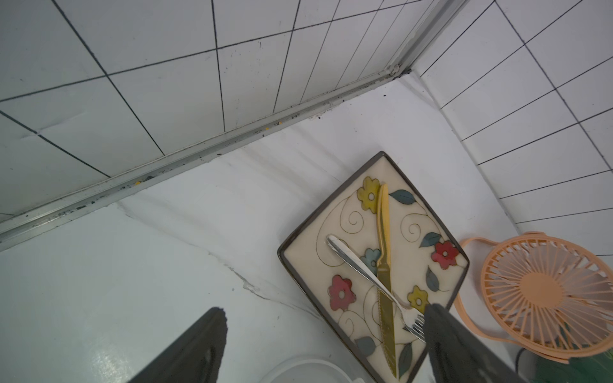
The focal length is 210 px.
Question: At which pixel can you see the flowered plate, and how far away, in inches? Not visible? Then just say None.
Answer: 331,212, 10.7 in

